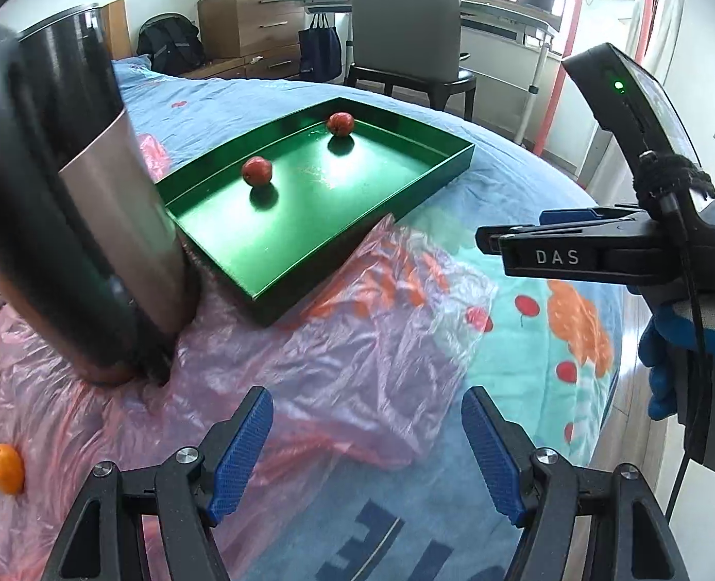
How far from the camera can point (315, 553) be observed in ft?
0.410

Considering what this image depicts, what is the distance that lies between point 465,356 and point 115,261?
0.220 metres

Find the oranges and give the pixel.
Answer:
(5, 468)

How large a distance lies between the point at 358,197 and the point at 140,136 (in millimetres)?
447

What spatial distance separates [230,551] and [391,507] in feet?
0.315

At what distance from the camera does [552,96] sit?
41.66 inches

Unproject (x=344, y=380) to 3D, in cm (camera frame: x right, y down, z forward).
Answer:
(-0.7, 5.1, 17.2)

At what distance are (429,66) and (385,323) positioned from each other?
1.067 metres

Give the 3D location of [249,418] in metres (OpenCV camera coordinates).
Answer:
(-0.035, 0.041, 0.091)

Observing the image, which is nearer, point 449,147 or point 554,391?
point 554,391

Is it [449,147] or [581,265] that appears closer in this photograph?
[581,265]

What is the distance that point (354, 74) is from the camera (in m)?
1.034

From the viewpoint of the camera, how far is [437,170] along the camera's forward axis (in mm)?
283

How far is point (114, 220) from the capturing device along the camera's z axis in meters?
0.130

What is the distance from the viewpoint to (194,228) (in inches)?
10.75

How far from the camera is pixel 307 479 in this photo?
147 millimetres

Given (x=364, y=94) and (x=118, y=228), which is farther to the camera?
(x=364, y=94)

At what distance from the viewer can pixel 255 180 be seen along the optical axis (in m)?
0.289
